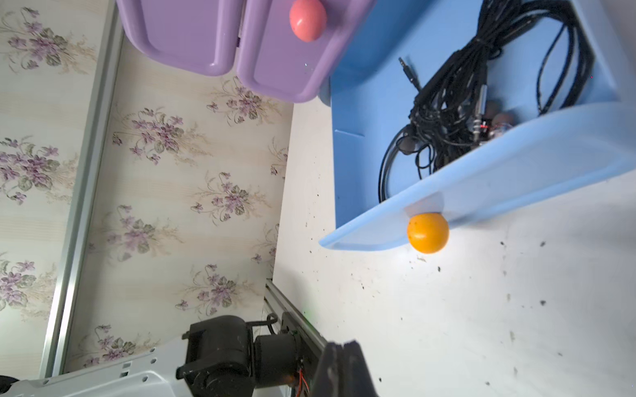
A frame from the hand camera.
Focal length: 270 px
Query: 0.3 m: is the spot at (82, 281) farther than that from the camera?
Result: yes
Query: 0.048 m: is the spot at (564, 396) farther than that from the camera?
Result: yes
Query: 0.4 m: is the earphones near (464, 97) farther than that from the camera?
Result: no
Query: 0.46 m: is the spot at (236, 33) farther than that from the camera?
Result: no
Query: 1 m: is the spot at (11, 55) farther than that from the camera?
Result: no
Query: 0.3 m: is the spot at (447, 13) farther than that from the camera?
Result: no
